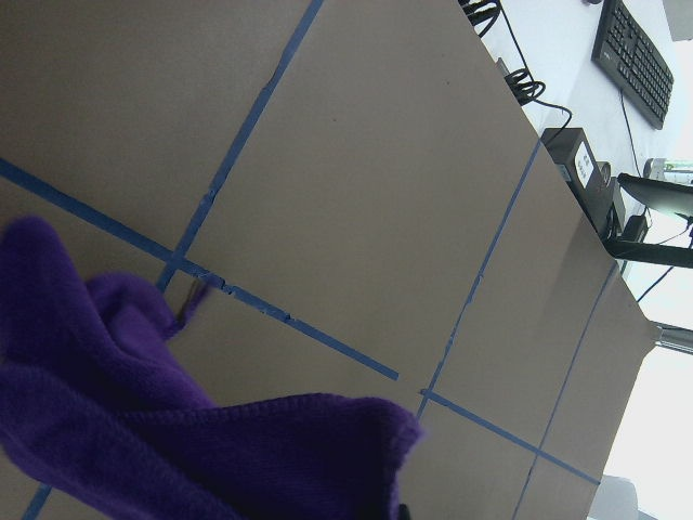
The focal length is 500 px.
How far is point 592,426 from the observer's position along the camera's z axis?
1099 mm

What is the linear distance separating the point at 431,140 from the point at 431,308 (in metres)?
0.20

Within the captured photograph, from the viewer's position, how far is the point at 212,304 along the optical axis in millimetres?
427

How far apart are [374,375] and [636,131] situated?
3.413ft

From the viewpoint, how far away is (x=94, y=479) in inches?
10.39

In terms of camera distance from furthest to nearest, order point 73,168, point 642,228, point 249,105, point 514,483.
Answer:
point 642,228
point 514,483
point 249,105
point 73,168

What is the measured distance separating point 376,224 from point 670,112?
4.108ft

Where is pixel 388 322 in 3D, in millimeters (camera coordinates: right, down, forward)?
(48, 68, 582)

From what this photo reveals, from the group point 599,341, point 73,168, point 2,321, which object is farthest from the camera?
point 599,341

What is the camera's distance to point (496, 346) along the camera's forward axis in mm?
756

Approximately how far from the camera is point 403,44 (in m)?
0.52

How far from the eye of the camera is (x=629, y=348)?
1167 mm

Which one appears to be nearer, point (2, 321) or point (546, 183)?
point (2, 321)

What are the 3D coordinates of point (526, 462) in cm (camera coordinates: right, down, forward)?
(32.2, 35.6, 90.1)

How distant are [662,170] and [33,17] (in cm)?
147.0

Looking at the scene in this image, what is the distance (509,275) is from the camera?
29.32 inches

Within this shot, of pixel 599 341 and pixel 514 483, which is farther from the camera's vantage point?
pixel 599 341

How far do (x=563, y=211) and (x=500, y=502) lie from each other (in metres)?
0.50

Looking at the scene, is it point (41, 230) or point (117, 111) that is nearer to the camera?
point (41, 230)

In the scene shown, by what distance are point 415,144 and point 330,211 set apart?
138 millimetres

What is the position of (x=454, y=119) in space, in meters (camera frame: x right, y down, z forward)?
(0.127, -0.170, 0.598)

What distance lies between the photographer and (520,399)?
2.754 feet

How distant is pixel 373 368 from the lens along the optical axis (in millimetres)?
577
